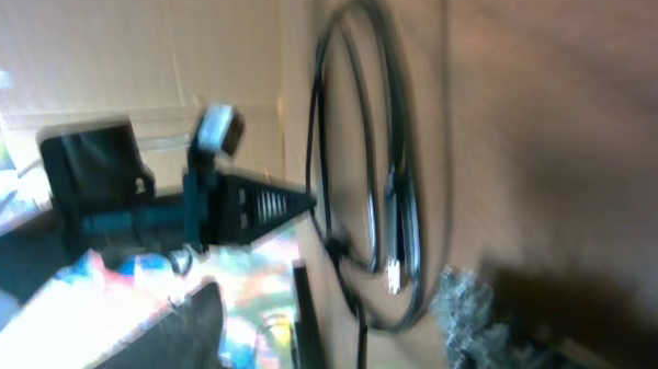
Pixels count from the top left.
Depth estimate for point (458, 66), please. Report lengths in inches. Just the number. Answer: 3.3
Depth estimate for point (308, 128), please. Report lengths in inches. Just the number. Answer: 13.4
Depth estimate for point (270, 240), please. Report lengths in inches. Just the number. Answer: 40.4
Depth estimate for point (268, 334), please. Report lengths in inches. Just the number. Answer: 47.9
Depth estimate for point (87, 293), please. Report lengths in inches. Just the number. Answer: 40.2
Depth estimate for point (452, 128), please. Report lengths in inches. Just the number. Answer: 3.5
